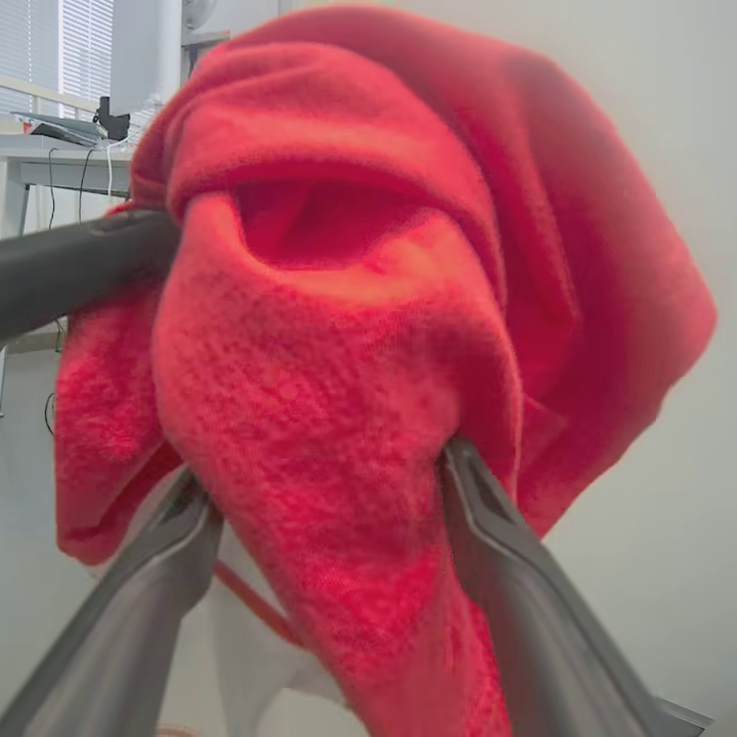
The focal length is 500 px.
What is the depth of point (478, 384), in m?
0.100
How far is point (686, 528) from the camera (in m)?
0.604
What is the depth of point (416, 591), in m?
0.102
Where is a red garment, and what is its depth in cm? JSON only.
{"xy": [435, 285], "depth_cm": 9.2}
